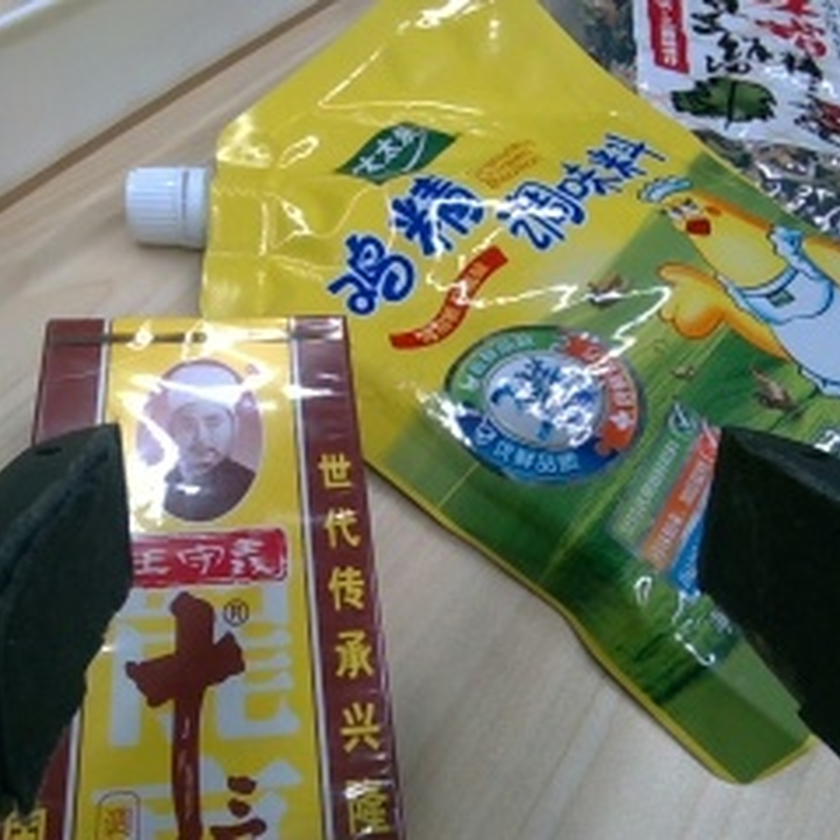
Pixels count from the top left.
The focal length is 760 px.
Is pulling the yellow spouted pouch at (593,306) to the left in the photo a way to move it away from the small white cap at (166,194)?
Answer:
No.
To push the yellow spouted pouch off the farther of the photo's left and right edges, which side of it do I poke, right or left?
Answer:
Right.
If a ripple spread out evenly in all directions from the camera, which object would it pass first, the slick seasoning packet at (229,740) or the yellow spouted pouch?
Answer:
The slick seasoning packet.
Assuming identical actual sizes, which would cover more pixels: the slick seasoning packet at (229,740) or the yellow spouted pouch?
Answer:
The slick seasoning packet.
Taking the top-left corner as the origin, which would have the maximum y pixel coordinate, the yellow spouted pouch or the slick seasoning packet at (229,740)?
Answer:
The slick seasoning packet.
